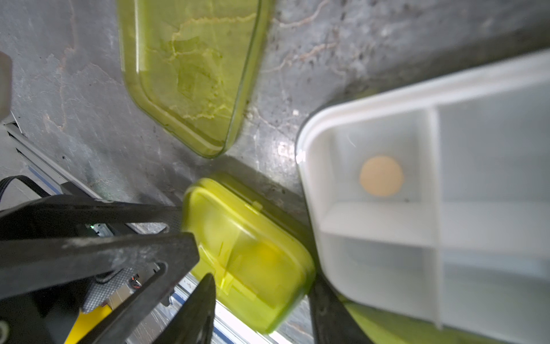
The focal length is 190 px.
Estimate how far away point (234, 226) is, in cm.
8.7
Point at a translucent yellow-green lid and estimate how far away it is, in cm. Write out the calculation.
Location: (260, 265)
Edge pixels: (185, 194), (296, 304)
Size in pixels = √((296 − 185)² + (304 − 194)²) = 156 px
True size ≈ 7.0 cm
Depth = focal length × true size ÷ size in pixels = 190 × 7.0 ÷ 156 = 8.5 cm
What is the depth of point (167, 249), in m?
0.085
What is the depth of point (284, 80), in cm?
7.0
